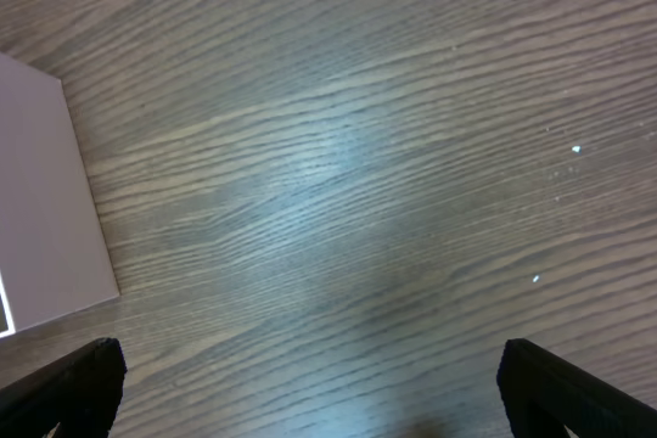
Prompt: can u tell if the box at pixel (10, 275) is left or right of gripper
(a) left
(b) right
Response: a

Prompt: 8 centimetres forward along the gripper axis — would that still leave it short of the box at pixel (10, 275)?
(a) Yes
(b) No
Response: a

